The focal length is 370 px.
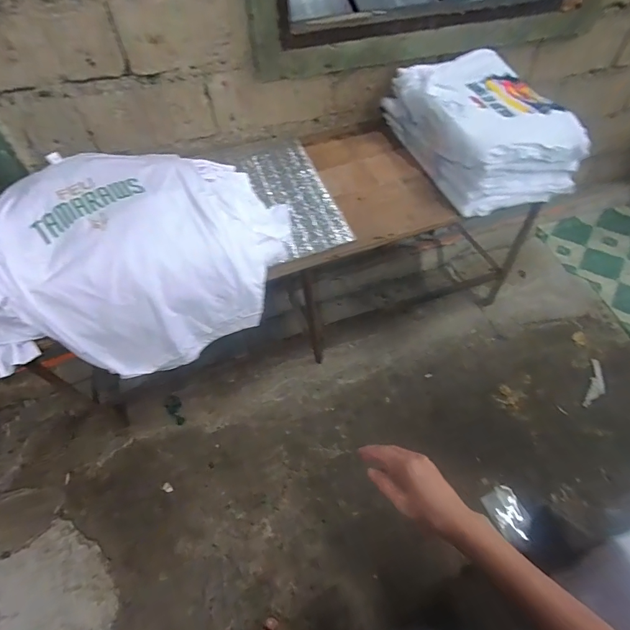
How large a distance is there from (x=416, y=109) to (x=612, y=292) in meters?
1.171

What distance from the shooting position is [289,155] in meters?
1.286

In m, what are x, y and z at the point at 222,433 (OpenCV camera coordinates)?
(-0.343, 0.441, 1.390)

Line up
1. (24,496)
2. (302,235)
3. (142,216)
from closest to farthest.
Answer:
(142,216), (302,235), (24,496)

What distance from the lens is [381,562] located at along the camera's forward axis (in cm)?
116.3

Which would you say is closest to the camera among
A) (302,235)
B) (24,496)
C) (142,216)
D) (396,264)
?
(142,216)

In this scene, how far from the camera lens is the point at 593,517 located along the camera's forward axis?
1.185 metres

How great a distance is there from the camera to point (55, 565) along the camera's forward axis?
3.871ft

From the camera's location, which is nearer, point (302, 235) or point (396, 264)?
point (302, 235)

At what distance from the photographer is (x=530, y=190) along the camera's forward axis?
1.083m

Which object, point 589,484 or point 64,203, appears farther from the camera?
point 589,484

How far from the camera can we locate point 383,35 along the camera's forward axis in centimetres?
123.7

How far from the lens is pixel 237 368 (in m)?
1.483

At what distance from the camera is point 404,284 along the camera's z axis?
1748 millimetres

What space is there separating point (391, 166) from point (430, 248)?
27.35 inches

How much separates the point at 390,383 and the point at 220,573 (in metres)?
0.840

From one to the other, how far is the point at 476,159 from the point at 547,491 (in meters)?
1.076

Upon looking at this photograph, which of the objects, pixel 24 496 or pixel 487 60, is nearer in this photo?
pixel 487 60

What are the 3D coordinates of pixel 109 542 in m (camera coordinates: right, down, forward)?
(-0.674, 0.744, 1.225)

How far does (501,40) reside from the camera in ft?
4.142

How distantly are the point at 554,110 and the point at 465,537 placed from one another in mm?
1146

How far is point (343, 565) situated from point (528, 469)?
69.7 cm

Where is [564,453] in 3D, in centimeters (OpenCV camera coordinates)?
(86.7, 48.1, 130.6)
